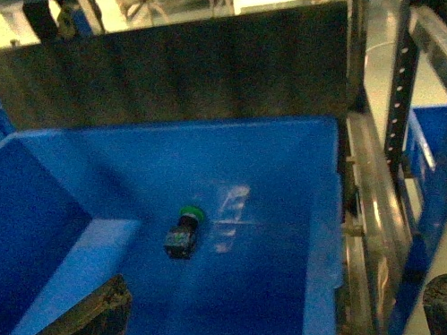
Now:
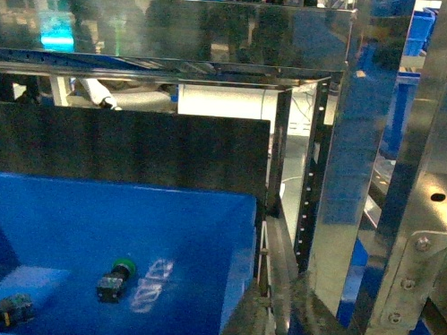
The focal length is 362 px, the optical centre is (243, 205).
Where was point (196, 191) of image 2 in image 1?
[257, 120]
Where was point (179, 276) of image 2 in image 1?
[253, 217]
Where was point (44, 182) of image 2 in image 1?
[85, 134]
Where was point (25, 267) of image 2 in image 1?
[97, 221]
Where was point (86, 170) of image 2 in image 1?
[125, 112]
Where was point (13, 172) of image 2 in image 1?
[54, 125]
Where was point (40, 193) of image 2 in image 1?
[86, 147]
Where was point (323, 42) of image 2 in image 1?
out of view
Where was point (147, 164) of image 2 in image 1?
[191, 94]
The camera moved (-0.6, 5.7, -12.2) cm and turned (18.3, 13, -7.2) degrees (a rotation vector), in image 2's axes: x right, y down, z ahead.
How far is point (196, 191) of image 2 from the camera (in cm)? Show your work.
Match in image 1: (257, 120)
Lens distortion: small
Corrected for the turn = (257, 120) rotated by (-18.3, -13, 7.2) degrees = (177, 234)
Parallax in y = 234 - 191 = 43 px
Pixels from centre = 234 - 205 = 29 px
Depth = (focal length · move down - pixels from centre · move ahead) / parallax = (362 · 5.7 - 29 · (-12.2)) / 43 = (2063.4 - (-353.8)) / 43 = 2417.2 / 43 = 56.2 cm
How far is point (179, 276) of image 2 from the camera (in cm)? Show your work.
Match in image 1: (253, 217)
Lens distortion: small
Corrected for the turn = (253, 217) rotated by (-18.3, -13, 7.2) degrees = (158, 336)
Parallax in y = 336 - 276 = 60 px
Pixels from centre = 336 - 205 = 131 px
Depth = (focal length · move down - pixels from centre · move ahead) / parallax = (362 · 5.7 - 131 · (-12.2)) / 60 = (2063.4 - (-1598.2)) / 60 = 3661.6 / 60 = 61.0 cm
